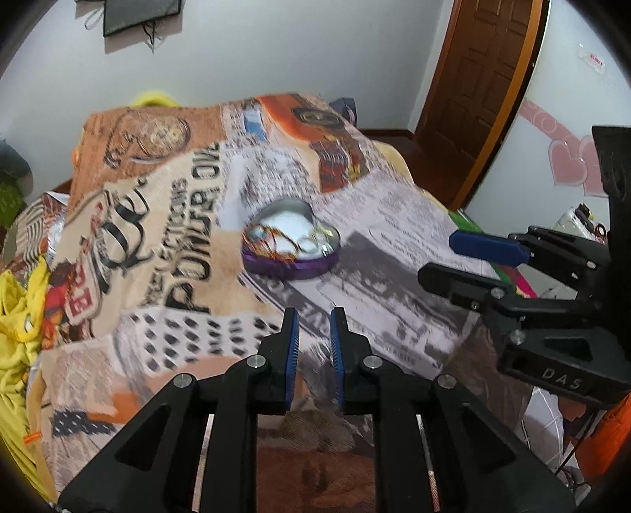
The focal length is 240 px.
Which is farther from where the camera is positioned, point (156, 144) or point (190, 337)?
point (156, 144)

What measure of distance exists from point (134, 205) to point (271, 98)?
1.943 feet

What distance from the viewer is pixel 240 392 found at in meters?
0.063

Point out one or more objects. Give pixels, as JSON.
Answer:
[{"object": "heart tin", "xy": [291, 248]}]

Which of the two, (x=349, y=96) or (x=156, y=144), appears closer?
(x=156, y=144)

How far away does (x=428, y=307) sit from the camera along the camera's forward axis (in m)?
0.228

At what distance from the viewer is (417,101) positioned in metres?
1.734

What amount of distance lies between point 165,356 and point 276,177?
0.272 meters

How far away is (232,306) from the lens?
207 mm

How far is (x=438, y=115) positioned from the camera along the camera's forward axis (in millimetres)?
1615

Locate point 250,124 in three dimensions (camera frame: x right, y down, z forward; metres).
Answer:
(-0.184, -0.363, 0.590)

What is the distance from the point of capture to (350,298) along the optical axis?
0.234 m

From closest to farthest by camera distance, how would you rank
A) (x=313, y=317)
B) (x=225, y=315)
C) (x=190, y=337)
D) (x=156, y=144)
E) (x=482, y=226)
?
(x=190, y=337), (x=225, y=315), (x=313, y=317), (x=156, y=144), (x=482, y=226)

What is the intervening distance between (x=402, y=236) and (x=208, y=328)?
249 millimetres

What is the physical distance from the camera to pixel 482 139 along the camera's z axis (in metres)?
1.347

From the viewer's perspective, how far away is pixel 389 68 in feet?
4.492

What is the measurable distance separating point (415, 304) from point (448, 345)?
0.181 feet

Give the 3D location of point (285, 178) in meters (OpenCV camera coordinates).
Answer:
(-0.045, -0.109, 0.337)
